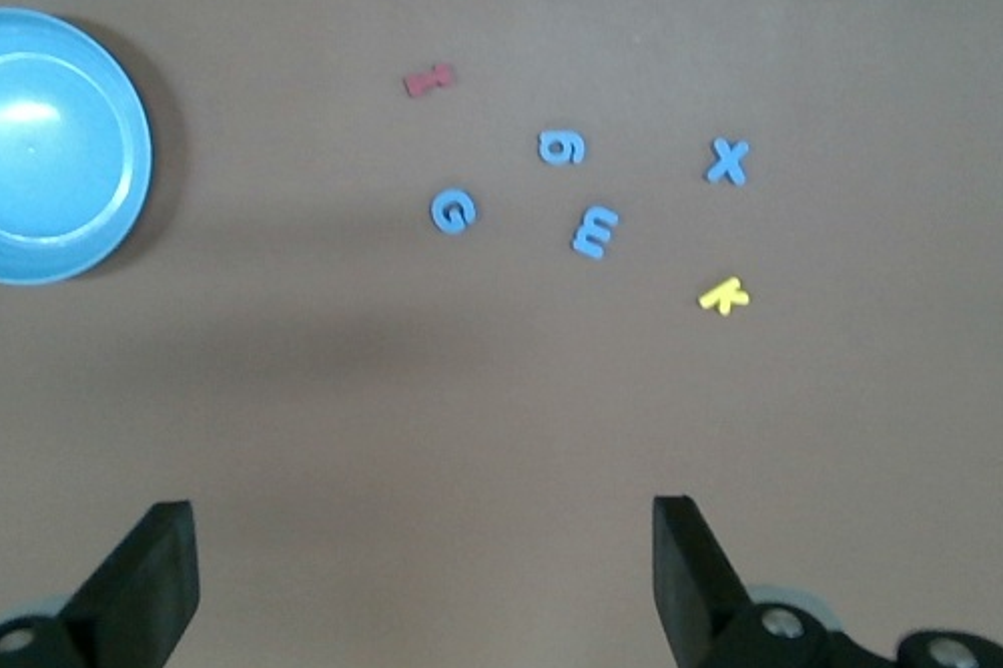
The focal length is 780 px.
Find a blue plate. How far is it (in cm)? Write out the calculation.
Pixel: (13, 123)
Edges: (15, 9), (15, 283)
Size in pixels = 283 - 9 = 274 px
Real size ≈ 19.8 cm
Depth = focal length × real size / size in pixels = 780 × 19.8 / 274 = 56.4 cm
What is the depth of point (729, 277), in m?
0.590
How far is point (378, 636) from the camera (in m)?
0.628
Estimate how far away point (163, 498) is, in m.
0.614
